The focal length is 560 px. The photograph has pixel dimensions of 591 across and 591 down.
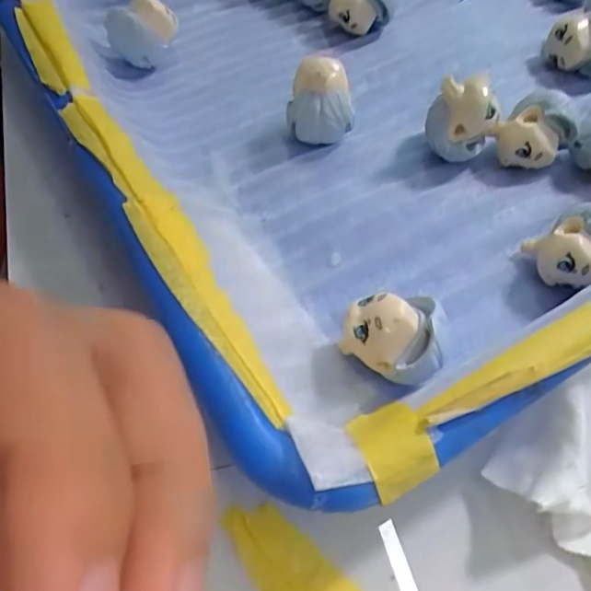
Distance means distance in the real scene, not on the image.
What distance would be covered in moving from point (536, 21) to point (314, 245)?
161 millimetres

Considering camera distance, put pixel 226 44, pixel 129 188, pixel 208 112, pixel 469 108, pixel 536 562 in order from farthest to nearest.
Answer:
pixel 226 44
pixel 208 112
pixel 469 108
pixel 129 188
pixel 536 562

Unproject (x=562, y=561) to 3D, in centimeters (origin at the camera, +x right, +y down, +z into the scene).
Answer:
(6.5, 6.5, 13.7)

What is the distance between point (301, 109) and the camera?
19.0 centimetres

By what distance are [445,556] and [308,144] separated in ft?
0.452

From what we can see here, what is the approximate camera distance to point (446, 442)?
0.123m

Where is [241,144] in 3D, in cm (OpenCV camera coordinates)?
(-2.0, -5.5, 20.3)

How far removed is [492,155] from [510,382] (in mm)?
104

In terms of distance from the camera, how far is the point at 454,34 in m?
0.237

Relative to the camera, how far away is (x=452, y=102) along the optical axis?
18.4cm

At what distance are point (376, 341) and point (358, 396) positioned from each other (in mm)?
18

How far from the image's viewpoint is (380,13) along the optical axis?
0.755 ft

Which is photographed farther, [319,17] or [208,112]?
[319,17]

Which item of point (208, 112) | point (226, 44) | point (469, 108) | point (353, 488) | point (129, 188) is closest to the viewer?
point (353, 488)

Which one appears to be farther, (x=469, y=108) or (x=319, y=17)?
(x=319, y=17)

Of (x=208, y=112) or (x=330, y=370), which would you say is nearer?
(x=330, y=370)

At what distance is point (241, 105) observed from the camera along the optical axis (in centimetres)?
21.2

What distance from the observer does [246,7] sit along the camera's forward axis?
0.826ft

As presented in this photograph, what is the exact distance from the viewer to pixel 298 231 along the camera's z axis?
18.2 centimetres

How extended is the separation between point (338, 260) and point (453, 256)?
0.037 m

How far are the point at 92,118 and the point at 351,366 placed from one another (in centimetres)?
11.0

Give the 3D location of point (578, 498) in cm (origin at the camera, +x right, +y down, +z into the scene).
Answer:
(6.6, 4.8, 13.0)

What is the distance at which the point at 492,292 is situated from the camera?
174 millimetres
